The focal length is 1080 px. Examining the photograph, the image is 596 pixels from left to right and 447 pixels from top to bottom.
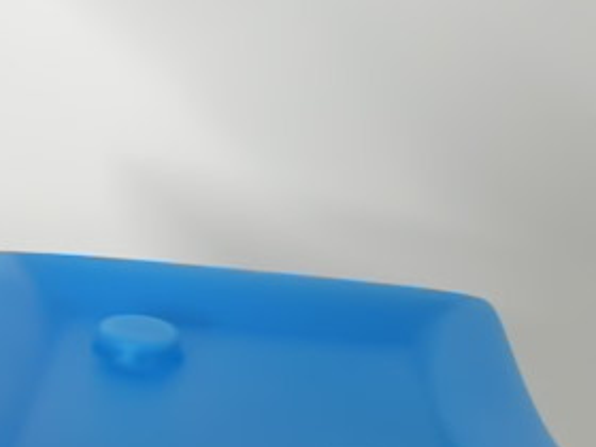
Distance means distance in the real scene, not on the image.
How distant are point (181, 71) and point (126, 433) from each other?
8.7 centimetres

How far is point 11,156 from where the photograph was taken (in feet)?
0.528

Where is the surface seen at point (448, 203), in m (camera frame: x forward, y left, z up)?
(0.167, -0.023, 0.003)

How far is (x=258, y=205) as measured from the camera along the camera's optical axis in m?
0.165

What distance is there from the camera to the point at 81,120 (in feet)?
0.526

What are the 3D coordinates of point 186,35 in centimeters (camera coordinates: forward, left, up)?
(15.8, 1.6, 2.8)

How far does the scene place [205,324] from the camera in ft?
0.341

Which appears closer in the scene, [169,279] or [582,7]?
[169,279]

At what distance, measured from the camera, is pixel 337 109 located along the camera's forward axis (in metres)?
0.162

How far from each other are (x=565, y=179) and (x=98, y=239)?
0.072 metres

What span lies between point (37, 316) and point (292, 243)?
0.072 metres

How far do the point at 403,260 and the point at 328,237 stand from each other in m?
0.012

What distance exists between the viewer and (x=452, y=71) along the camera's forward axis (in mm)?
162

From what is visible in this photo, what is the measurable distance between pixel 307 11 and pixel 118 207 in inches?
1.61

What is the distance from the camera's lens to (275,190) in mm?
165

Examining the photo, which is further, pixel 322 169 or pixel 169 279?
pixel 322 169

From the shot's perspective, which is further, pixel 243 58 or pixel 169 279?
pixel 243 58

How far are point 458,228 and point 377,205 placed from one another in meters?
0.013

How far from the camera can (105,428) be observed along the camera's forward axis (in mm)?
82

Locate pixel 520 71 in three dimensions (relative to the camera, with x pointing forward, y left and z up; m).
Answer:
(0.162, -0.033, 0.022)

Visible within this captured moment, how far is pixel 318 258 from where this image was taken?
0.168 m
